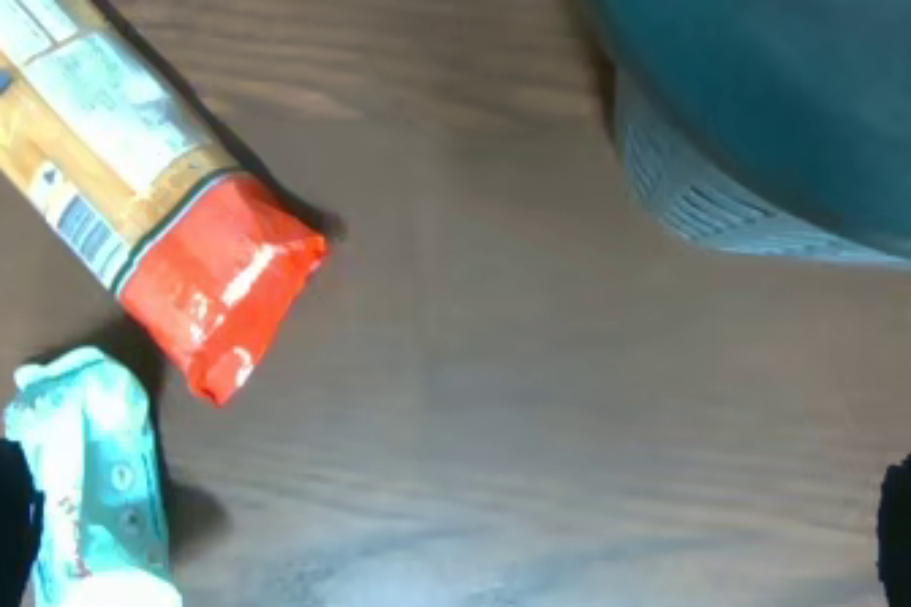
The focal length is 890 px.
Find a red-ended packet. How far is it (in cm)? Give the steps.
Pixel: (175, 224)
Edges: (3, 174), (138, 52)
Apparent size = √((138 - 3)² + (174 - 52)²) = 182 px
Physical size ≈ 8.2 cm
Distance = focal length × physical size / apparent size = 890 × 8.2 / 182 = 40.1 cm
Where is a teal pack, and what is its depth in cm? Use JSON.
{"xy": [80, 425], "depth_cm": 35.6}
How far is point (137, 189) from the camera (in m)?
0.381
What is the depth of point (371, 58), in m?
0.433
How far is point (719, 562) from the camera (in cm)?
37.9
